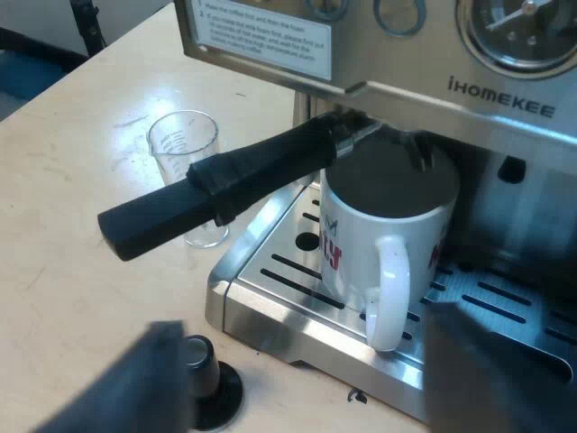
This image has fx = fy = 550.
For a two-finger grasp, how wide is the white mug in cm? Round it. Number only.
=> 7
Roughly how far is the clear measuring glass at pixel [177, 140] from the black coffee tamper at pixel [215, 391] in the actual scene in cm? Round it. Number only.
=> 19
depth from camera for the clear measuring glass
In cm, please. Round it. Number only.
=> 43
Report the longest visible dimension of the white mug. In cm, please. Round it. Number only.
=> 12
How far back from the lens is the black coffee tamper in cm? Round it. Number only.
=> 37
